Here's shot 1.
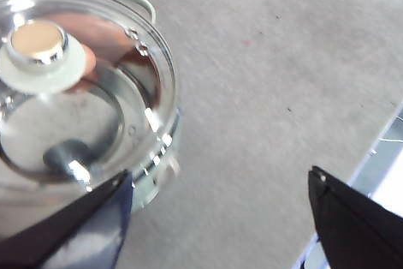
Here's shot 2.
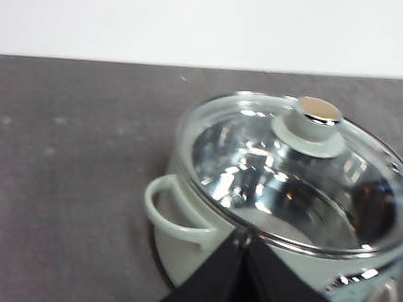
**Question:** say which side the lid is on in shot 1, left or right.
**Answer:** Left

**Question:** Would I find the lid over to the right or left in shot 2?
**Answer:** Right

